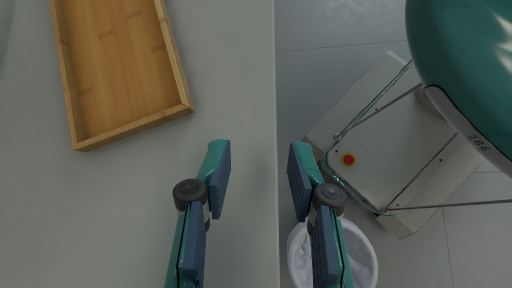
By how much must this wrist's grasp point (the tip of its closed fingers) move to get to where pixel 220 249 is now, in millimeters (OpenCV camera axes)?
(-38, 90, 87)

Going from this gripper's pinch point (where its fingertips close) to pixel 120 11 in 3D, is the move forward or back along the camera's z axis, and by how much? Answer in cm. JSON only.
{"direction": "forward", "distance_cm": 14.6}

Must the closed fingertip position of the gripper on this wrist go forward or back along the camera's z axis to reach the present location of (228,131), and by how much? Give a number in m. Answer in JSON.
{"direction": "forward", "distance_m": 0.105}

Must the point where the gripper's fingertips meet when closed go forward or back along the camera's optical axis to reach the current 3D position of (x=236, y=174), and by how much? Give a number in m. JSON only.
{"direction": "forward", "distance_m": 0.096}

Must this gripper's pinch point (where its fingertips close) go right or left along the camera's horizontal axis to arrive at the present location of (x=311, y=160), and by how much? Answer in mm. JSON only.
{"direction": "right", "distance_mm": 29}

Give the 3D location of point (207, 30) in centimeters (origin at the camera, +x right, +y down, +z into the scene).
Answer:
(-5.7, -13.4, 26.3)

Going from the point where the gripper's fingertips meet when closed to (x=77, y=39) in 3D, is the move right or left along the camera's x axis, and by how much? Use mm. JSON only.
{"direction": "left", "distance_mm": 230}

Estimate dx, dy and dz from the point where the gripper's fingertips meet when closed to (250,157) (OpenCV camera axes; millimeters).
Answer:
(-8, -1, 97)

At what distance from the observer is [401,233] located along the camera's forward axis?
79.2 centimetres

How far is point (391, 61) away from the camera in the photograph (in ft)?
2.843

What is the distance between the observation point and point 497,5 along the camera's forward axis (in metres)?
0.203

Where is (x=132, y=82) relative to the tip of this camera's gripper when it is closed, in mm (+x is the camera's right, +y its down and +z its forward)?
(-148, -88, 127)

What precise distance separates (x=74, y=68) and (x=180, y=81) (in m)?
0.153

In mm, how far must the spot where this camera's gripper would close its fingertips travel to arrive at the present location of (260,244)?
116

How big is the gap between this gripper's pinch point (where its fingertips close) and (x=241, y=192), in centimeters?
10.0

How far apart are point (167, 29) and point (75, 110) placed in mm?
142

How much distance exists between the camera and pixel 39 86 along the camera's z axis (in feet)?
0.940

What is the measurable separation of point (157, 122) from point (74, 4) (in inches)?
8.42

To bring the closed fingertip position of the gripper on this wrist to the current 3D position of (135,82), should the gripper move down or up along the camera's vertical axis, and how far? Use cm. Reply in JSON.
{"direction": "up", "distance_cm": 8.8}

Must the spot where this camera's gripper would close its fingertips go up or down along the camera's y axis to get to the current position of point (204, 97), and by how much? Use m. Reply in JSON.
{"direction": "up", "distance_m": 0.068}
